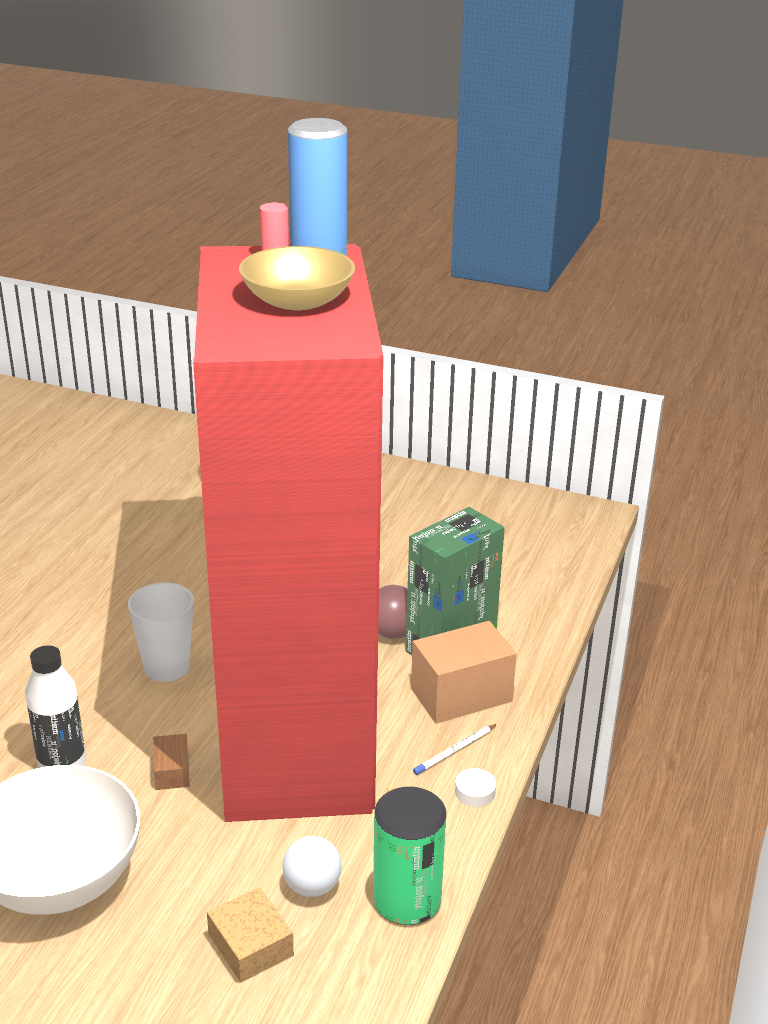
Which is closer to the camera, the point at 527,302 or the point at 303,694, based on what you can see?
the point at 303,694

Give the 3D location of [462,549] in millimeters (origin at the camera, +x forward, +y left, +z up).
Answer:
(1468, -88, -42)

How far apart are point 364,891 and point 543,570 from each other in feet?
1.944

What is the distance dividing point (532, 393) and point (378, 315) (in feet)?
6.979

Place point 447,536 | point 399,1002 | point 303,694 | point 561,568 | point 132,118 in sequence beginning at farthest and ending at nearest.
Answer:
point 132,118, point 561,568, point 447,536, point 303,694, point 399,1002

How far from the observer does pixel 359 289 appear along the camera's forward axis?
3.911 feet

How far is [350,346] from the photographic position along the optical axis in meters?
1.090

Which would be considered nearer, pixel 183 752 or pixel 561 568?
pixel 183 752

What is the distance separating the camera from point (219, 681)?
4.063ft

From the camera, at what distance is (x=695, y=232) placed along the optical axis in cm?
454.8

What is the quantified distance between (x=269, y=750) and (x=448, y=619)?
12.09 inches

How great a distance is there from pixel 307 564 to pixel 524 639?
503mm

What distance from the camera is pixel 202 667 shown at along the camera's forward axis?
60.89 inches

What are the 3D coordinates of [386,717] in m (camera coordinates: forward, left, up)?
(1.478, -0.003, -0.233)

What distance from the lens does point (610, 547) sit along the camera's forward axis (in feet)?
5.826

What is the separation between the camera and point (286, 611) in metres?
1.201

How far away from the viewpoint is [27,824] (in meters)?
1.303
